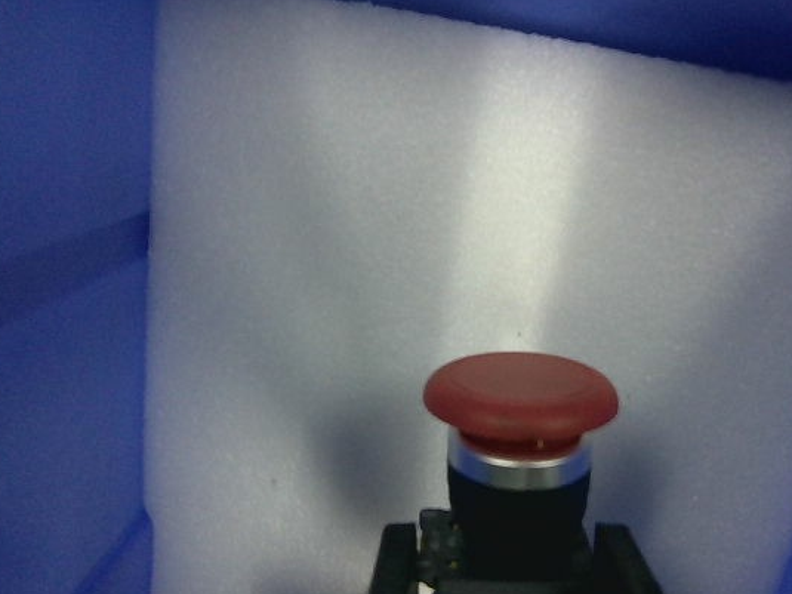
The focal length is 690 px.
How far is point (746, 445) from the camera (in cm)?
17.7
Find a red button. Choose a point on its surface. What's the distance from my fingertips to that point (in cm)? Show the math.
Where the fingertips would meet: pixel (505, 566), depth ~ 16.0 cm
Red button: pixel (512, 403), depth ~ 13.9 cm
Forward = object depth - fingertip depth = 13.9 - 16.0 = -2.1 cm
Right of the fingertips ~ 0.0 cm
Down from the fingertips ~ -4.1 cm
Distance = sqrt(forward**2 + right**2 + down**2) = sqrt((-2.1)**2 + 0.0**2 + (-4.1)**2) = 4.6 cm
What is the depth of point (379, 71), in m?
0.154
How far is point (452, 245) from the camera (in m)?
0.165
